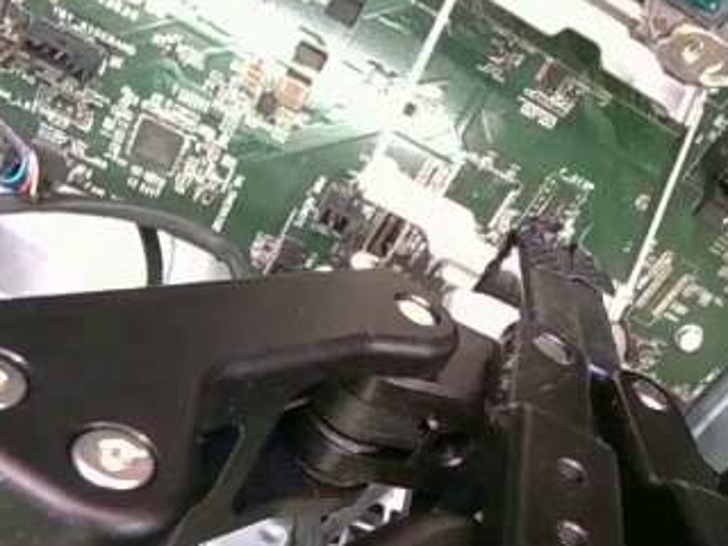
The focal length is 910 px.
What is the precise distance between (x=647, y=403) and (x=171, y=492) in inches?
2.94

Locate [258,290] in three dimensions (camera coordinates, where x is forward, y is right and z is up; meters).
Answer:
(0.104, -0.012, -0.002)

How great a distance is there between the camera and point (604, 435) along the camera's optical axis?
0.12 metres

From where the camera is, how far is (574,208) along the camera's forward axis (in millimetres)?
226

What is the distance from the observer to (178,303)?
9.5cm

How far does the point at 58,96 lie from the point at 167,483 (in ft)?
0.58

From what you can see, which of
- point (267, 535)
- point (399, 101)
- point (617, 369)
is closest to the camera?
point (617, 369)

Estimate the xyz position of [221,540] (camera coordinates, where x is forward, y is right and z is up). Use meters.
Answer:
(0.187, -0.029, -0.055)

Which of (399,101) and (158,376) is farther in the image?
(399,101)

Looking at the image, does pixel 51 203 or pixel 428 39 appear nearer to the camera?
pixel 428 39

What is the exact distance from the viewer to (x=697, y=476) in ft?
0.36

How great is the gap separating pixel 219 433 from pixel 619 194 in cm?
15.2

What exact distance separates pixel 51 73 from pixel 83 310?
0.15 metres

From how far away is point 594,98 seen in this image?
21.1cm

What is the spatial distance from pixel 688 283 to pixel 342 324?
6.08 inches

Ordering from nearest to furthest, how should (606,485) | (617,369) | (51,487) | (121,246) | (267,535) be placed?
(51,487), (606,485), (617,369), (267,535), (121,246)

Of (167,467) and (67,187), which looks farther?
(67,187)

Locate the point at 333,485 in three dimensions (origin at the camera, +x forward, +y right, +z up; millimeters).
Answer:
(108, -4, -26)

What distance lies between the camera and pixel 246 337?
3.72 inches

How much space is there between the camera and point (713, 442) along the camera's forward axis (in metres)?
0.24

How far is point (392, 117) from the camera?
22.0 cm

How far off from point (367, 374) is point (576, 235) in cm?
13.6

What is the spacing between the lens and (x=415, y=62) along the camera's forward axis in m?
0.21
